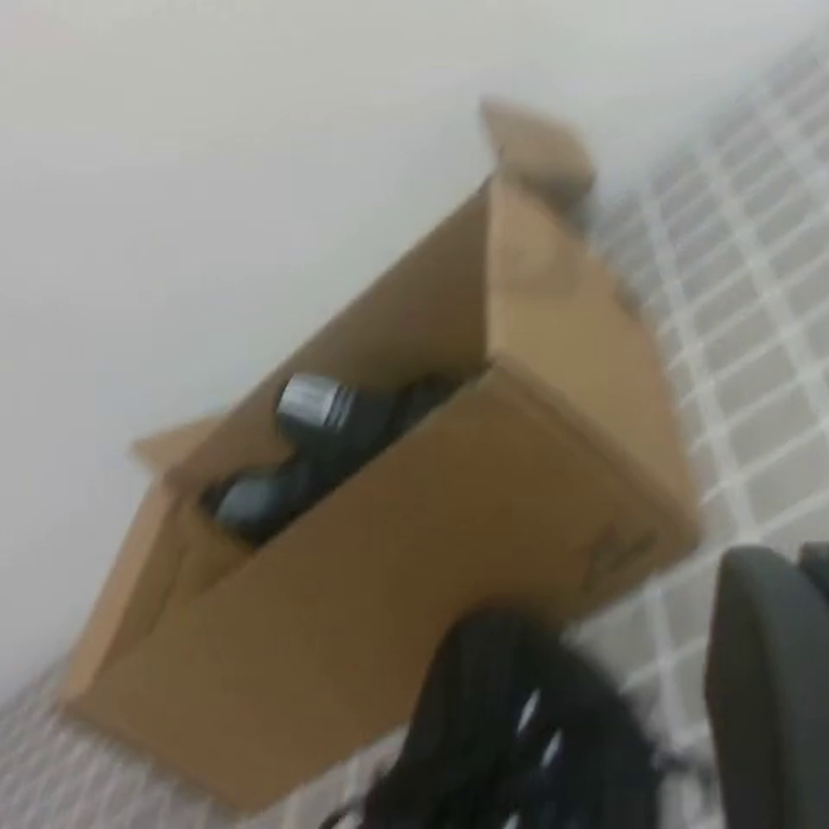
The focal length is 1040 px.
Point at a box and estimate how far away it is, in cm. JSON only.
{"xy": [418, 570], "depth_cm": 45.1}
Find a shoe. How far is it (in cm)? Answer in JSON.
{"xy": [503, 741], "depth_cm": 37.7}
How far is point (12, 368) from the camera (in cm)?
86.0
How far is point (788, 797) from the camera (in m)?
0.060
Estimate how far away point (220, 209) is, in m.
0.771
